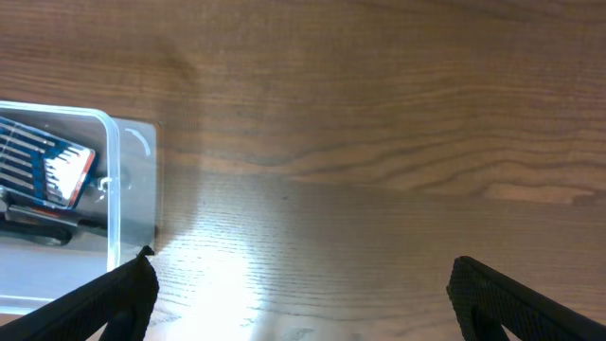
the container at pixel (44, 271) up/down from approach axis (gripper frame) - down by 0.197 metres
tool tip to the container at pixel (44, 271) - 0.427 metres
